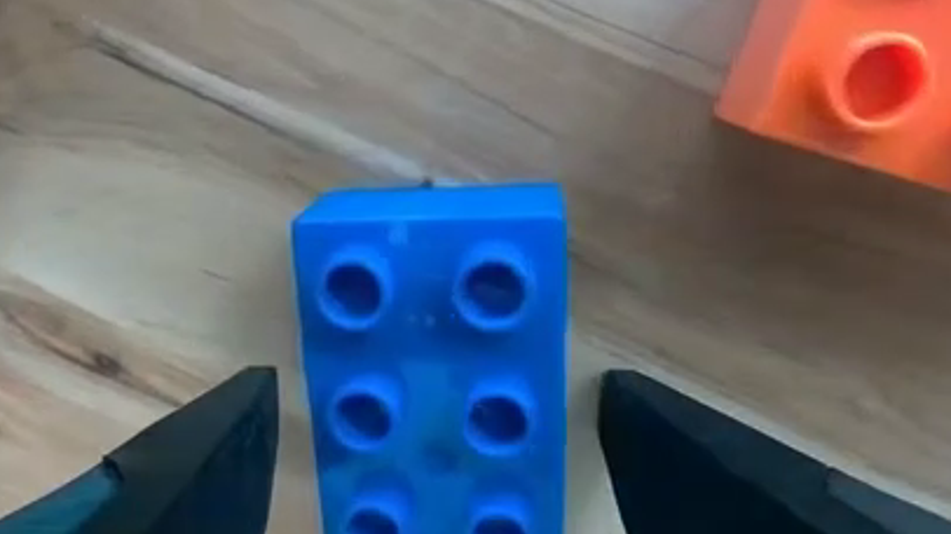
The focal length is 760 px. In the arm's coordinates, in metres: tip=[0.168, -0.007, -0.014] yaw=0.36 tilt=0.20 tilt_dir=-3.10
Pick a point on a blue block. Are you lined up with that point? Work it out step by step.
Blue block: pixel (429, 263)
Spot straight below the gripper: (454, 405)
Error right in the picture: about -0.002 m
Error up in the picture: about 0.025 m
Picture right, in the arm's axes = (cos(yaw), sin(yaw)) = (cos(0.36), sin(0.36)) = (0.936, 0.352)
Picture up, in the arm's axes = (-sin(yaw), cos(yaw)) = (-0.352, 0.936)
Move = error right * picture right + error up * picture up = -0.002 * (0.936, 0.352) + 0.025 * (-0.352, 0.936) = (-0.011, 0.023) m
New position = tip + move = (0.168, -0.007) + (-0.011, 0.023) = (0.157, 0.016) m
Length of the move = sqrt((-0.011)^2 + 0.023^2) = 0.025 m
Lined up (within 0.02 m)? 0.025 >= 0.02, so no
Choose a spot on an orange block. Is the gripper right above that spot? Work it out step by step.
Orange block: pixel (933, 64)
Spot straight below the gripper: (454, 405)
Error right in the picture: about 0.045 m
Error up in the picture: about 0.048 m
Picture right, in the arm's axes = (cos(yaw), sin(yaw)) = (cos(0.36), sin(0.36)) = (0.936, 0.352)
Picture up, in the arm's axes = (-sin(yaw), cos(yaw)) = (-0.352, 0.936)
Move = error right * picture right + error up * picture up = 0.045 * (0.936, 0.352) + 0.048 * (-0.352, 0.936) = (0.025, 0.061) m
New position = tip + move = (0.168, -0.007) + (0.025, 0.061) = (0.193, 0.054) m
Length of the move = sqrt(0.025^2 + 0.061^2) = 0.066 m
Lined up (within 0.02 m)? 0.066 >= 0.02, so no
